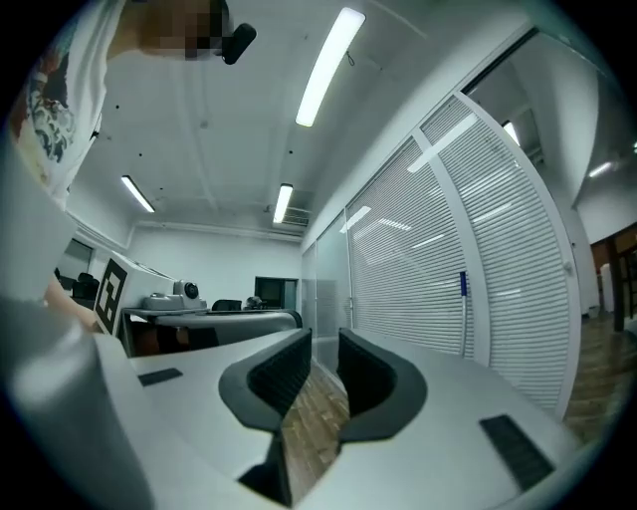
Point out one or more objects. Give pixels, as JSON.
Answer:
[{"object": "handle", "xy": [464, 311]}]

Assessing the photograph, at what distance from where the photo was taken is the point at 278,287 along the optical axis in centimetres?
418.5

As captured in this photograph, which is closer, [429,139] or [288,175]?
[429,139]

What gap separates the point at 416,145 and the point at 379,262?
1050mm

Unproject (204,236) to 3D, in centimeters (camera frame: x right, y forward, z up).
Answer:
(-311.9, 338.1, 51.9)

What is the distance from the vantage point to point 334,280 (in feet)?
6.954

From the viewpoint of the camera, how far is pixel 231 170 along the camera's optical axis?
100.21 inches

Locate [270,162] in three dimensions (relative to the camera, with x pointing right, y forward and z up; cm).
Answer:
(-100.9, 256.6, 181.2)

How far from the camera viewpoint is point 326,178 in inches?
109.19

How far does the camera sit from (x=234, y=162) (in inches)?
94.29

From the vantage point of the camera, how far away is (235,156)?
7.485 feet

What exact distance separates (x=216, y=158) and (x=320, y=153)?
6.626 feet

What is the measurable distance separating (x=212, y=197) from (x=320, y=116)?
115.66 inches

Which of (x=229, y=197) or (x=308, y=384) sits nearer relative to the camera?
(x=308, y=384)

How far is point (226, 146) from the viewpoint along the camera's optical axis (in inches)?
80.68

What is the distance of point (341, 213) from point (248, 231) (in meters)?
2.724

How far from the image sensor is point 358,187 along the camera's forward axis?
66.74 inches

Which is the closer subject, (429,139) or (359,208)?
(429,139)
